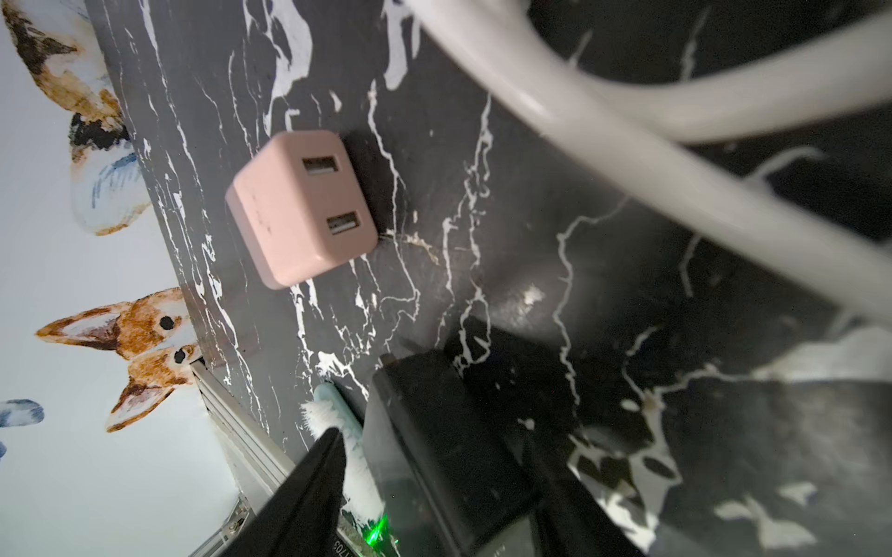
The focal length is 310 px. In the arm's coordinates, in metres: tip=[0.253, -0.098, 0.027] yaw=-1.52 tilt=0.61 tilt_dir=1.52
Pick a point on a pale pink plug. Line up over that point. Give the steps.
Pale pink plug: at (295, 202)
Spot straight below the gripper: (436, 449)
Error right in the picture ≈ -0.048 m
Error up in the picture ≈ 0.066 m
Picture right, in the arm's axes = (cos(yaw), sin(yaw)) = (cos(-1.52), sin(-1.52)) = (0.051, -0.999)
Picture up, in the arm's axes = (-sin(yaw), cos(yaw)) = (0.999, 0.051)
Move = error right * picture right + error up * picture up = -0.048 * (0.051, -0.999) + 0.066 * (0.999, 0.051) = (0.063, 0.051) m
Goal = tip + move = (0.253, -0.098) + (0.063, 0.051) = (0.316, -0.047) m
Distance to move = sqrt(0.063^2 + 0.051^2) = 0.081 m
Lined up to begin with (within 0.02 m)? 0.081 >= 0.02, so no
